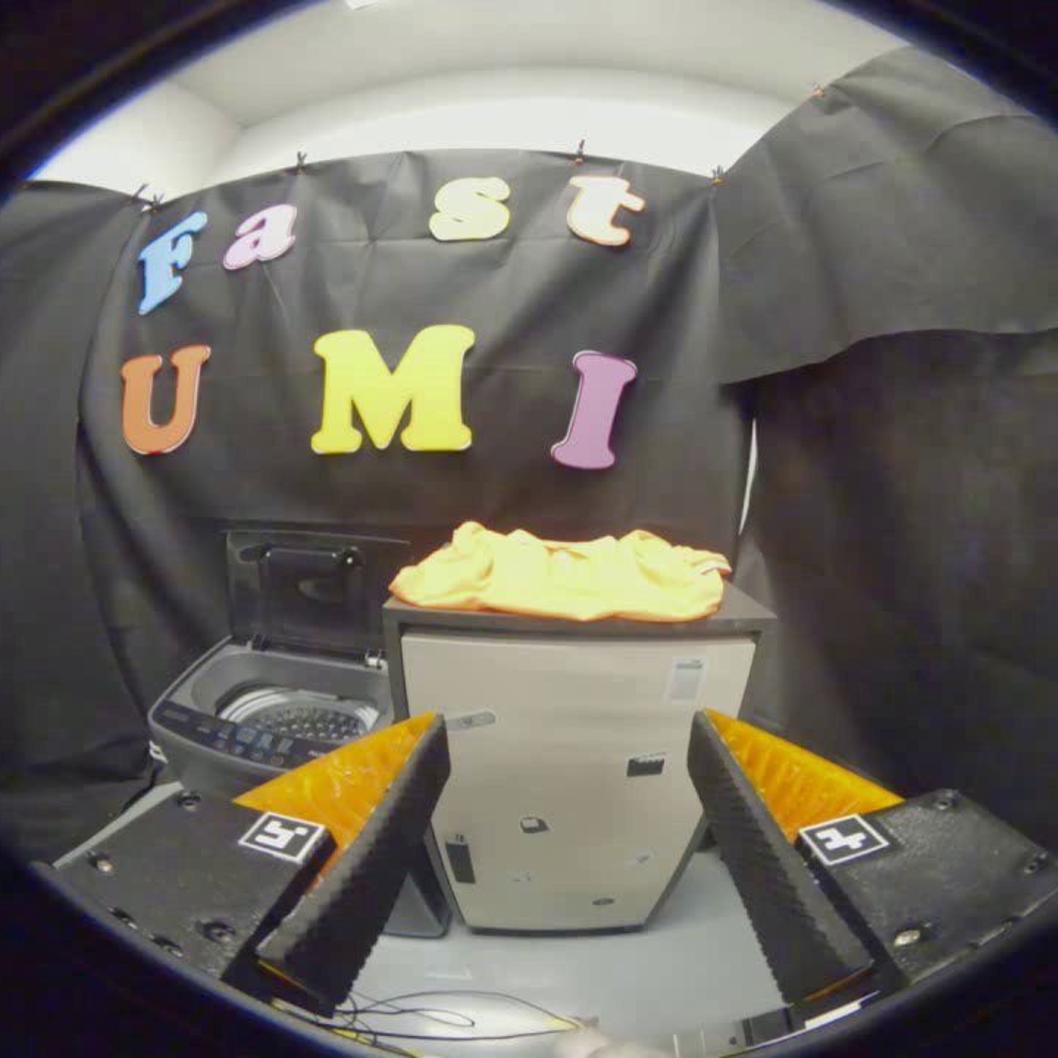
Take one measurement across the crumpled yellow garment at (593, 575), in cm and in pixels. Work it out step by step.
Physical size: about 34.3 cm
Edges: (407, 567), (725, 581)
Size in the image = sqrt((725 - 407)^2 + (581 - 567)^2) = 318 px
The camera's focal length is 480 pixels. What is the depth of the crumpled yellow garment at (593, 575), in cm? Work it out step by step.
Depth = focal length * physical size / size in the image = 480 * 34.3 / 318 = 51.8 cm
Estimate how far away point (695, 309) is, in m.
0.936
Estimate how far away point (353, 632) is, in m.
0.684
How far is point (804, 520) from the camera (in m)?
0.800
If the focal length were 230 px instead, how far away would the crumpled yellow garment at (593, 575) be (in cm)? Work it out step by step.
Depth = focal length * physical size / size in the image = 230 * 34.3 / 318 = 24.8 cm
